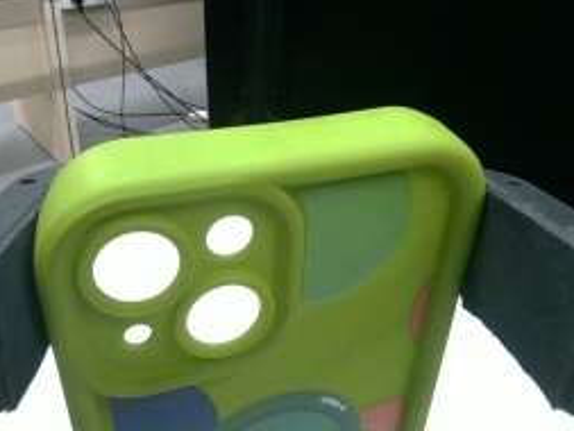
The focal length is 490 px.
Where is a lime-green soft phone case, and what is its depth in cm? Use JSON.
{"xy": [252, 248], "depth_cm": 7.3}
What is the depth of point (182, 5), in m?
1.829
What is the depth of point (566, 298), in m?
0.068
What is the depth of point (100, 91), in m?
2.323
